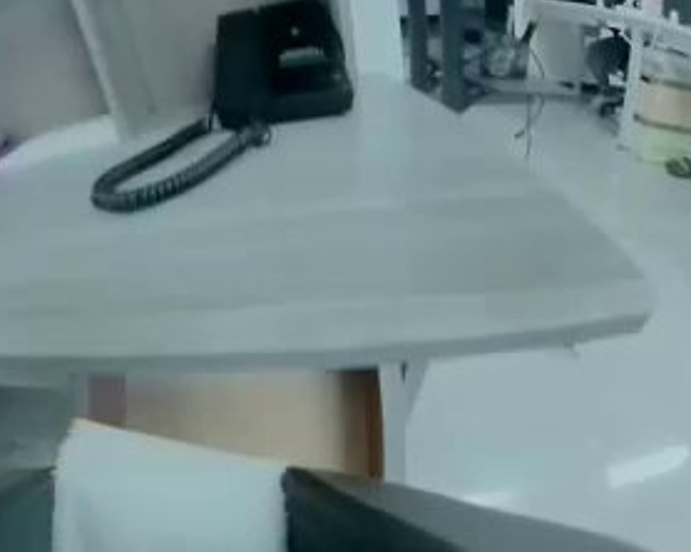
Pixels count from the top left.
Which is further into the scene, the small box located at (167,515) or the tabletop located at (242,267)?
Answer: tabletop
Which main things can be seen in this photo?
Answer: Desk, telephone, coiled cord, shiny floor
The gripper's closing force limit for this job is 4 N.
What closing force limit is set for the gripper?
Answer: The gripper's closing force limit is 4 N.
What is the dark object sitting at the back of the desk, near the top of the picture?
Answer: A telephone
Estimate how far the tabletop located at (242,267) lies from the spot at pixel (237,314) in the physical scene. Answer in centimetres. Round it. Digits only.
Answer: 3
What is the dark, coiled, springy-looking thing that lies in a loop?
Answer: It is a telephone cord.
Need the closer of the black telephone located at (272,63) and the point located at (229,411) to the camera.
Answer: point located at (229,411)
